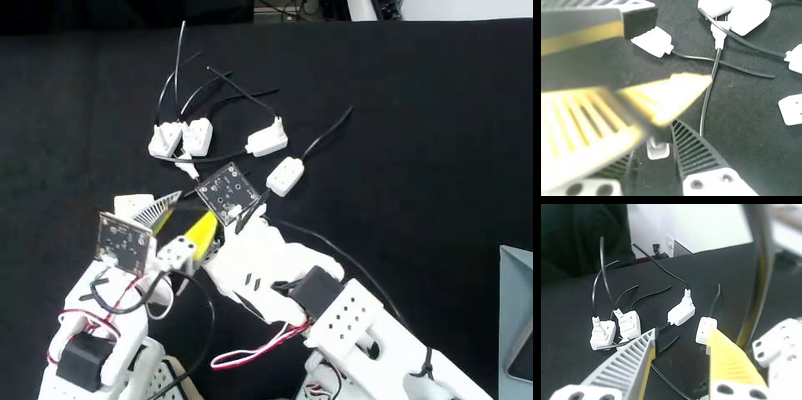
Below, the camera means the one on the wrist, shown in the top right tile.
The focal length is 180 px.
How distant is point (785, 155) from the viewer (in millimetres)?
201

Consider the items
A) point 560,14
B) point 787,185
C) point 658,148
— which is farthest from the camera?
point 787,185

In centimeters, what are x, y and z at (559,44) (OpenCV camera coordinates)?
(-4.7, -2.2, 7.9)

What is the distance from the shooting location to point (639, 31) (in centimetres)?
8.9

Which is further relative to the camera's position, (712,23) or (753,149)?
(712,23)

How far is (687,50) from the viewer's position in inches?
9.73

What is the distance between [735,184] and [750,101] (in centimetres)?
16.5

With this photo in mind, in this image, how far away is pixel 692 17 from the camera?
0.261 meters

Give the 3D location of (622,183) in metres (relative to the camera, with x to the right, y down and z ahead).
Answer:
(-0.019, 0.036, 0.077)

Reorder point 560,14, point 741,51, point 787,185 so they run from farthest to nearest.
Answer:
point 741,51, point 787,185, point 560,14

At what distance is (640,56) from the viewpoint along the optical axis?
251mm

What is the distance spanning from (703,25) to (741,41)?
0.181 feet

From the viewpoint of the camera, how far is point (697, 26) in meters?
0.256

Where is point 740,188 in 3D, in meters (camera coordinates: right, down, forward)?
(0.028, 0.036, 0.072)

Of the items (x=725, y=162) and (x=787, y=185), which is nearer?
(x=725, y=162)

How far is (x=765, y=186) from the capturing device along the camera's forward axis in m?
0.194

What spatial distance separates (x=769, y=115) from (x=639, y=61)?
0.568 ft

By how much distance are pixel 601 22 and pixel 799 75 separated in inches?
9.31

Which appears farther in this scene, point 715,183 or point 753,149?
point 753,149

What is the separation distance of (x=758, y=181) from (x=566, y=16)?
21.9 centimetres

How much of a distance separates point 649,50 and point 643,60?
0.017m

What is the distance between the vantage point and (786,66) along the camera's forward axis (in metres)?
0.229

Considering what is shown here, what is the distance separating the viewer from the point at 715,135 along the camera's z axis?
0.213 metres
